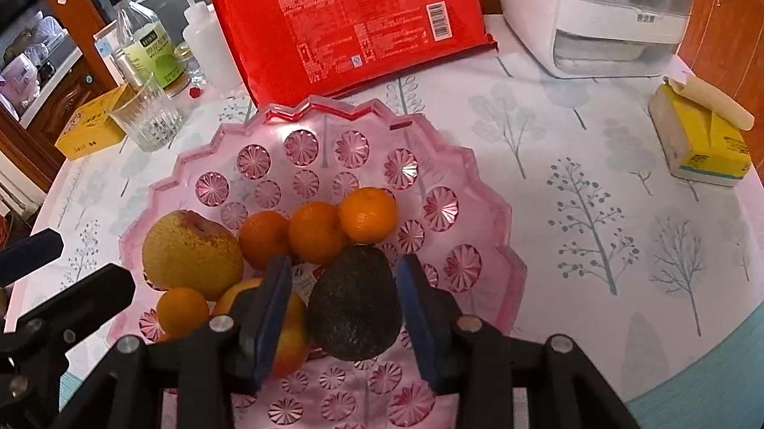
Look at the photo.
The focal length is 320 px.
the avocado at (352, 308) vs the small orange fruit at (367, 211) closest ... avocado
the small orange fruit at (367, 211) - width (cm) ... 3.9
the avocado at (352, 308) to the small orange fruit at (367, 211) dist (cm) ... 6.6
